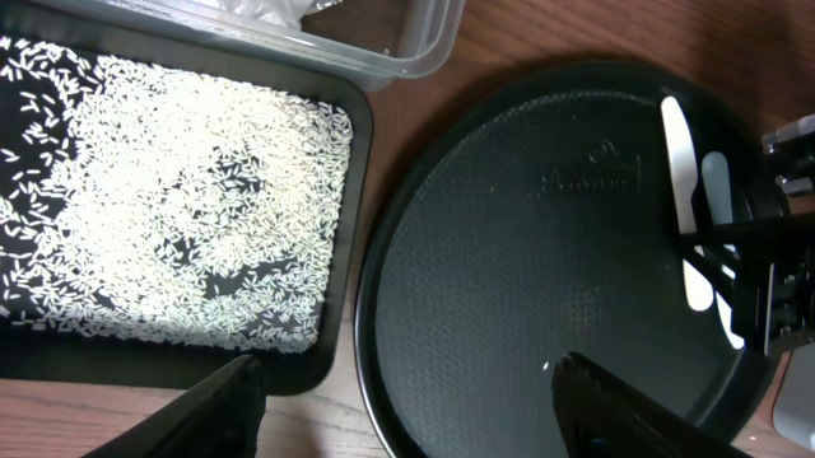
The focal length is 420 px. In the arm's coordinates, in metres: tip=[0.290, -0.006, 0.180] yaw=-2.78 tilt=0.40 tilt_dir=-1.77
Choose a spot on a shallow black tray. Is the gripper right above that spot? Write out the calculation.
Shallow black tray: pixel (41, 355)
Where the gripper would land: (348, 248)
Error right in the picture ≈ -0.177 m
Error up in the picture ≈ -0.056 m
Picture right, in the arm's axes = (cos(yaw), sin(yaw)) = (cos(-2.78), sin(-2.78)) = (-0.935, -0.354)
Picture up, in the arm's axes = (-sin(yaw), cos(yaw)) = (0.354, -0.935)
Move = error right * picture right + error up * picture up = -0.177 * (-0.935, -0.354) + (-0.056) * (0.354, -0.935) = (0.146, 0.115) m
Target = tip + move = (0.290, -0.006) + (0.146, 0.115) = (0.436, 0.109) m
Distance to move = sqrt(0.146^2 + 0.115^2) = 0.186 m
Lined up (within 0.02 m)? 0.186 >= 0.02, so no
